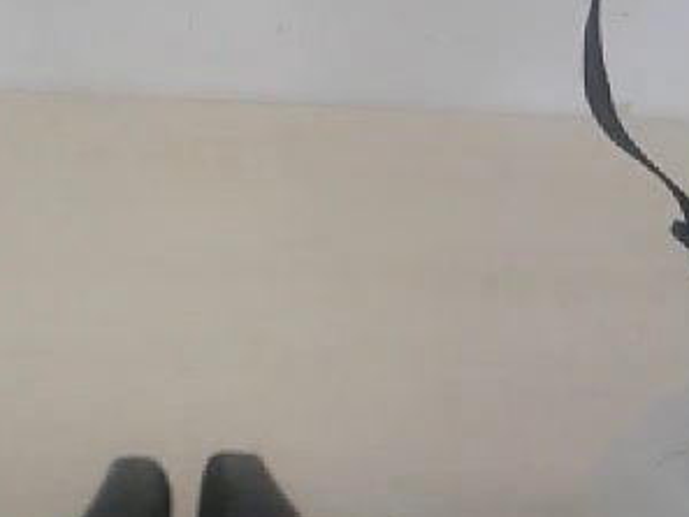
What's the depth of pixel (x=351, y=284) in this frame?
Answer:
0.534 metres
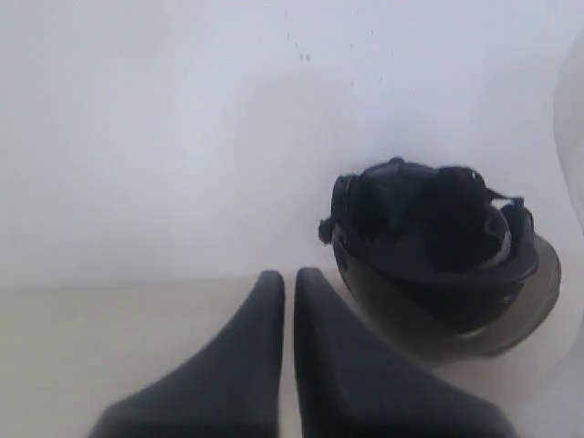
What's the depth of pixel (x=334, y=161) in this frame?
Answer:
0.665 metres
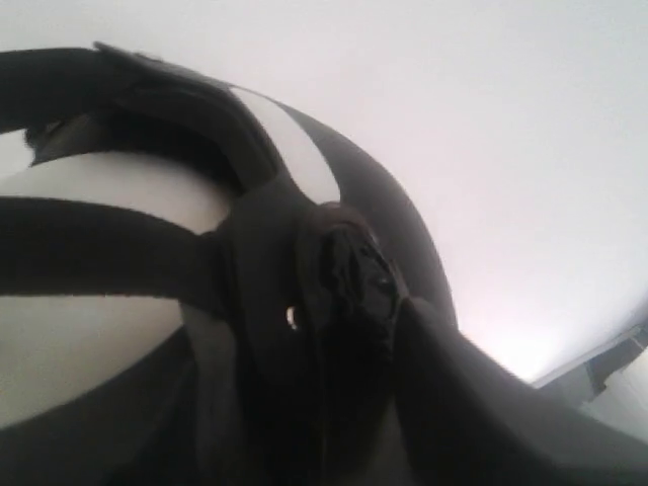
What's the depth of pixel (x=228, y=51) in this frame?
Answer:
0.577 metres
